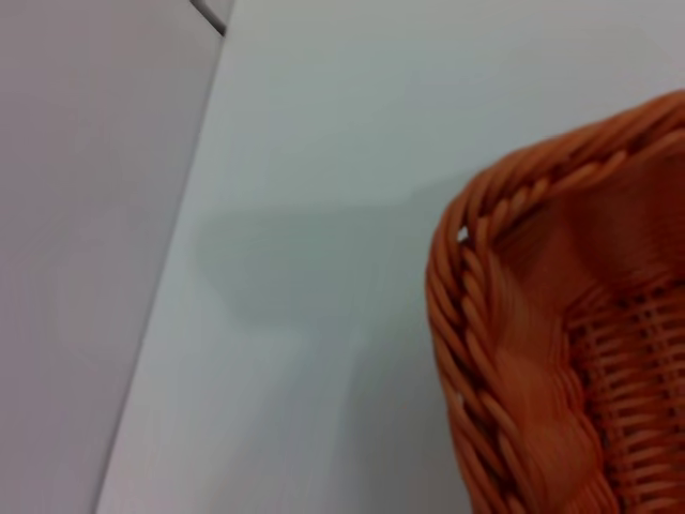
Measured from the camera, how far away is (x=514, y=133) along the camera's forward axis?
274 millimetres

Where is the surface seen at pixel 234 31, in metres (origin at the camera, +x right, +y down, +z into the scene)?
(-0.050, -0.114, 0.327)

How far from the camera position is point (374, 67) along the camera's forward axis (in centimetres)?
30.0

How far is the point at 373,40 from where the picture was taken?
0.993 feet

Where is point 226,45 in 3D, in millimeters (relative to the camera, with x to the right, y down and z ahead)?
(-54, -107, 327)

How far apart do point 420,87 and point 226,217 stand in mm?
108

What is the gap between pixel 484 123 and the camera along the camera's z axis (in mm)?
278

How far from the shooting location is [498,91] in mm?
277

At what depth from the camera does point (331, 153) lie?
0.300 meters

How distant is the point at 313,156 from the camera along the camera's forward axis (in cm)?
30.3

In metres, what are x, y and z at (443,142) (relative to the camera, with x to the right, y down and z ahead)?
(0.047, -0.051, 0.283)

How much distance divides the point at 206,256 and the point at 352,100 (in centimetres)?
10.1

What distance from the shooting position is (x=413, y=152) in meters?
0.287

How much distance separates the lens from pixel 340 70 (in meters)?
0.305

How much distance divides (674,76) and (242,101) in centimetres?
18.9

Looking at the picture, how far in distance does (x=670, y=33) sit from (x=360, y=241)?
149mm

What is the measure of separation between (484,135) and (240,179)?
0.379ft

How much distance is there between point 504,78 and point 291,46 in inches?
4.09
